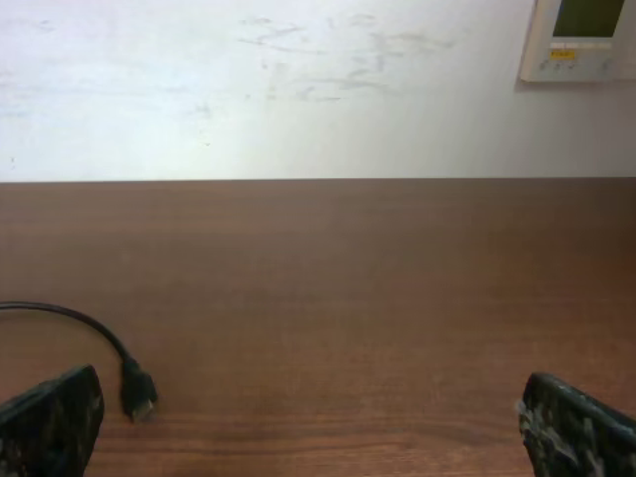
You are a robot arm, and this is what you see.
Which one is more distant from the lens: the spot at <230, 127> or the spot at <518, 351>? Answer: the spot at <230, 127>
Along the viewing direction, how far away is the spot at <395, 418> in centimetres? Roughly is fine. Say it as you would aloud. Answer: twenty-nine centimetres
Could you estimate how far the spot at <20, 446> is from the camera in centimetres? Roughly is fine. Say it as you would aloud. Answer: seven centimetres
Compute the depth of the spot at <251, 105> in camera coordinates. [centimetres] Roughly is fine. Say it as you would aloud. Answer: fifty-eight centimetres
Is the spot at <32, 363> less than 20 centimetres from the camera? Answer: no
